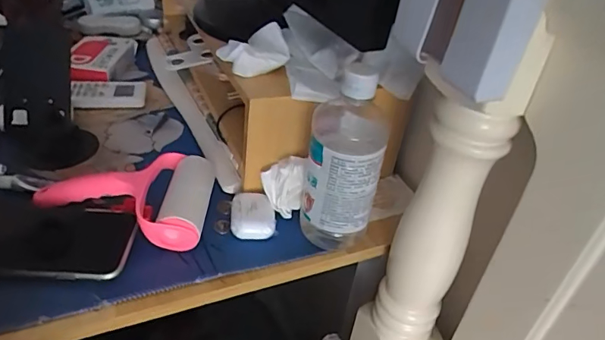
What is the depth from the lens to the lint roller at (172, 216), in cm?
46.2
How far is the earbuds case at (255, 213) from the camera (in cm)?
47.0
